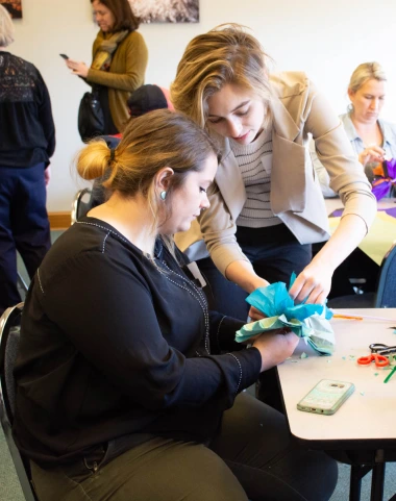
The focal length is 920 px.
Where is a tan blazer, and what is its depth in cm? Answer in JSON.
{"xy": [286, 176], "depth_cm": 211.6}
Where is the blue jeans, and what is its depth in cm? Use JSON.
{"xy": [265, 261], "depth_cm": 224.0}
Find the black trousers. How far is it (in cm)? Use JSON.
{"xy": [202, 468], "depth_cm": 159.2}
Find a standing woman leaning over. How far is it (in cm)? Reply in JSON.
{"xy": [267, 173], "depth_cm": 214.5}
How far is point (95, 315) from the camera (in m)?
1.548
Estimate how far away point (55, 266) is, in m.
1.588
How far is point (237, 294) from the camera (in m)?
2.183
